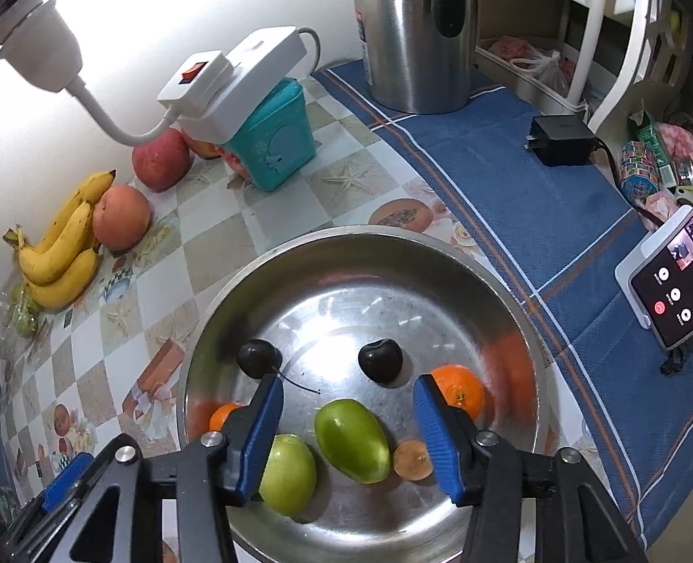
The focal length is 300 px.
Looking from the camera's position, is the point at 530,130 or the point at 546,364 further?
the point at 530,130

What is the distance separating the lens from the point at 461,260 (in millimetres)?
173

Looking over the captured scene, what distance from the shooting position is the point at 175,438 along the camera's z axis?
0.186 meters

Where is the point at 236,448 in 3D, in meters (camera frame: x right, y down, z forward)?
(-0.030, 0.045, 0.069)

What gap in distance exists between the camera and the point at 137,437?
0.189m

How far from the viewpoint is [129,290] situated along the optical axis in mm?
247

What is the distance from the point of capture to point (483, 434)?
0.232 feet

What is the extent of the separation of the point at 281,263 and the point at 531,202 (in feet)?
0.698

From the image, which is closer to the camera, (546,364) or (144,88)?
(546,364)

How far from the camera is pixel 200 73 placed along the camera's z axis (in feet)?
0.451

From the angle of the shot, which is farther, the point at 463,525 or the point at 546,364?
the point at 546,364

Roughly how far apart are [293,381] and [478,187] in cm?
21.5

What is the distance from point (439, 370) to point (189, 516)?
144 mm

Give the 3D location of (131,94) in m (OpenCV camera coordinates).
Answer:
(-0.263, -0.239, 0.245)

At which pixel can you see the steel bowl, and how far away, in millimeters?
(478,319), 175 millimeters

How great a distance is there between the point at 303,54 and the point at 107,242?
264 millimetres

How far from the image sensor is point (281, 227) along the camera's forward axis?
0.244 meters

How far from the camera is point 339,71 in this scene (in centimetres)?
34.4
